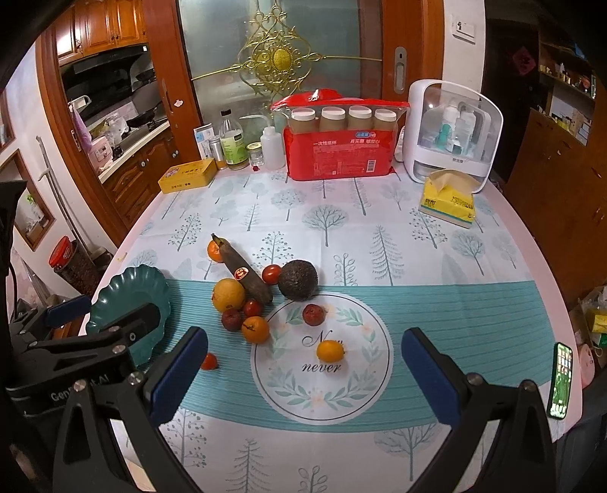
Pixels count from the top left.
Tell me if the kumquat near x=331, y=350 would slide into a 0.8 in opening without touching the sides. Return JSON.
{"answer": false}
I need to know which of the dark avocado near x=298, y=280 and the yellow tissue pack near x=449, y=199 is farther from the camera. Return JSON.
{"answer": "yellow tissue pack"}
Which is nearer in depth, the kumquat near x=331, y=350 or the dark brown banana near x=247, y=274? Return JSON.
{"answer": "kumquat"}
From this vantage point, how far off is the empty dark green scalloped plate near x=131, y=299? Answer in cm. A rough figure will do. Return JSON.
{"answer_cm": 37}
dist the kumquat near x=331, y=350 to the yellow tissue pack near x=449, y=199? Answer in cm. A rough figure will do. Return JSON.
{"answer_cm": 41}
